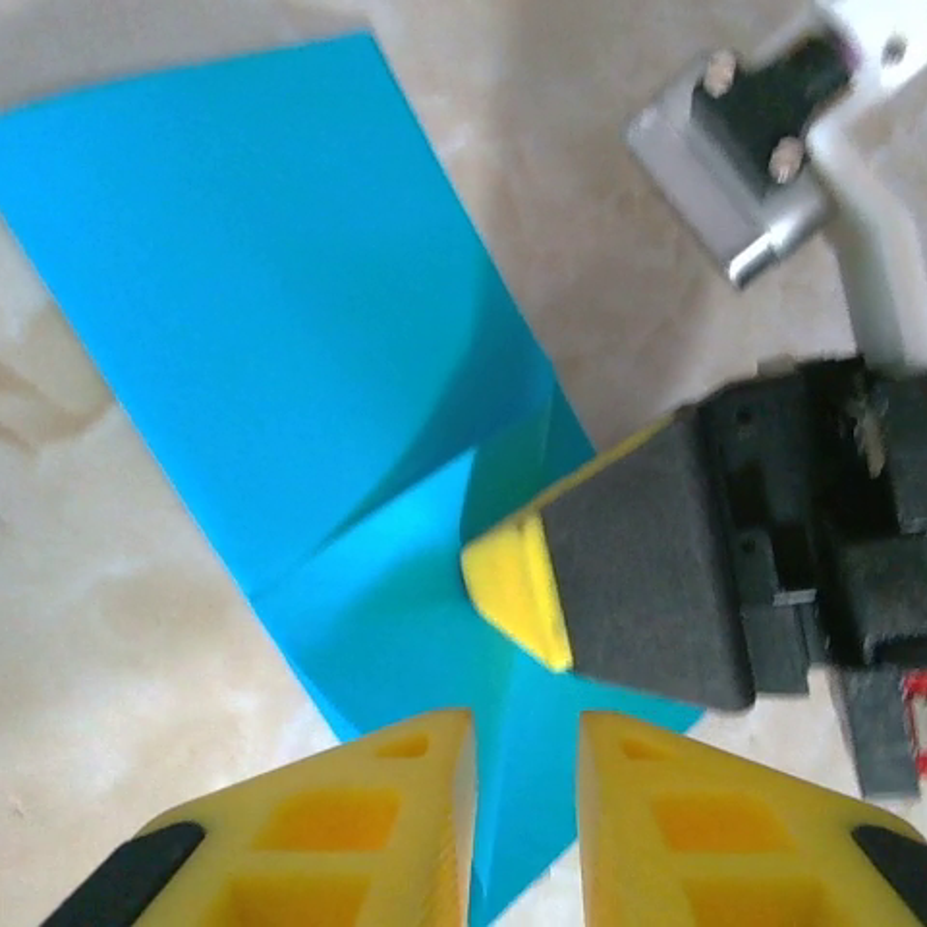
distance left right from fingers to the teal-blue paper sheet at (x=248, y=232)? 6.3 cm left
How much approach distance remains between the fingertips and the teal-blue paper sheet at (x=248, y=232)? ~10.6 cm
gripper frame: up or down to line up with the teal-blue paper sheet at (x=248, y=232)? up
